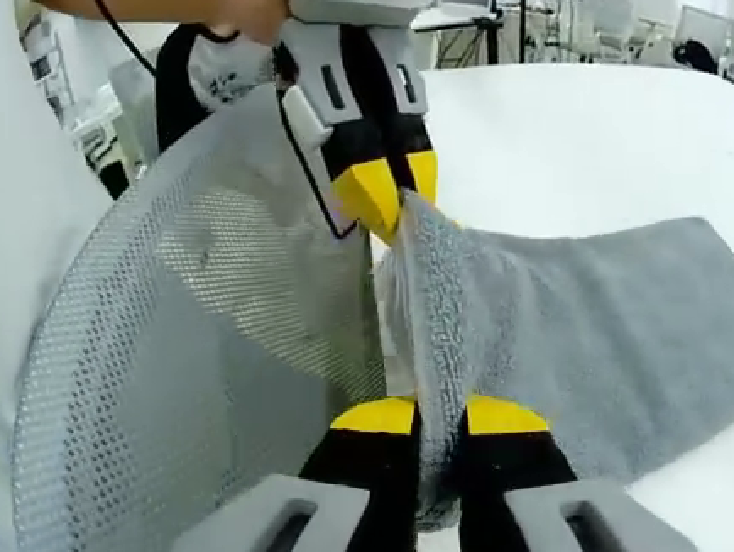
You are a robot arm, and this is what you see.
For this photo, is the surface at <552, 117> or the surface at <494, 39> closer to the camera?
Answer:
the surface at <552, 117>
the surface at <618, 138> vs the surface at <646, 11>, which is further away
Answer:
the surface at <646, 11>
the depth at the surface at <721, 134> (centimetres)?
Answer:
~35.5 centimeters
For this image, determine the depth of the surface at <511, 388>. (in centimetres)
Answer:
~19.9 centimeters
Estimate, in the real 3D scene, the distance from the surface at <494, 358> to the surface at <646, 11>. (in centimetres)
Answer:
~474.9 centimeters
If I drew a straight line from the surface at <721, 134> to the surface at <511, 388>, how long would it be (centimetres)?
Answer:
~62.6 centimeters
